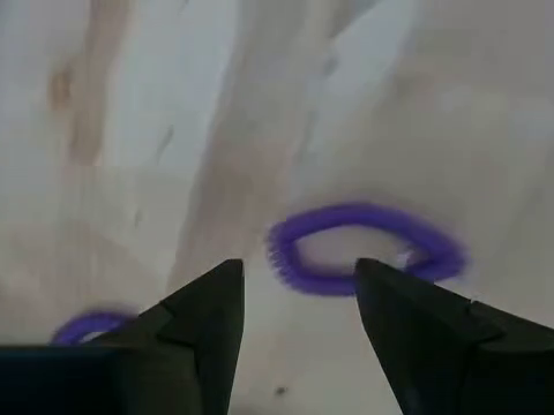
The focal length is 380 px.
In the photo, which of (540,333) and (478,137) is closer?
(540,333)

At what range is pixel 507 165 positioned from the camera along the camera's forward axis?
0.091m

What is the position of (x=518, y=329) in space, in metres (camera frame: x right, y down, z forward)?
(0.039, 0.020, 0.063)

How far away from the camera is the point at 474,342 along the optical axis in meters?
0.059

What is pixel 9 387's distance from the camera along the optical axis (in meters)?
0.031

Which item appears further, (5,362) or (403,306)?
(403,306)

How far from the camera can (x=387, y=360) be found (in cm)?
8.9

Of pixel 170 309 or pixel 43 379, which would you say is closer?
pixel 43 379

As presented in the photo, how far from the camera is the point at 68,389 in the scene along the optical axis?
1.25 inches

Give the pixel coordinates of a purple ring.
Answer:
(365,249)

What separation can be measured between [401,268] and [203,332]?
59 mm

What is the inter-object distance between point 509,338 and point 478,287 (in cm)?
4.1

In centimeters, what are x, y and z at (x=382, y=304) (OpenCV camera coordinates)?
(2.5, 2.3, 9.0)

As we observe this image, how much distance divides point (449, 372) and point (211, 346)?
0.139 feet

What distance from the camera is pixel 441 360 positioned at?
0.068m

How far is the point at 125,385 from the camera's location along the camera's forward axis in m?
0.035

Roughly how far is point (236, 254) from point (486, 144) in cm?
7.0

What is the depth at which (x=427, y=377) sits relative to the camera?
7.3 cm
